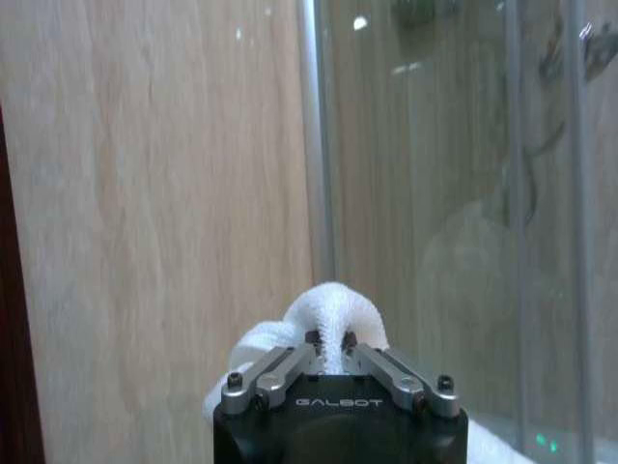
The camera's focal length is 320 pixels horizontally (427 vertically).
pixel (221, 173) observed depth	49.0 centimeters.
spatial distance pixel (283, 162) to pixel (411, 281)	30.7 centimeters.
camera range to pixel (411, 281)	61.8 centimeters.
distance from camera to pixel (284, 217)	61.5 centimeters.
pixel (283, 162) distance to camera	61.3 centimeters.
pixel (603, 86)/pixel (295, 38) closer to camera	Pixel (603, 86).
pixel (369, 224) depth from viewpoint	65.6 centimeters.
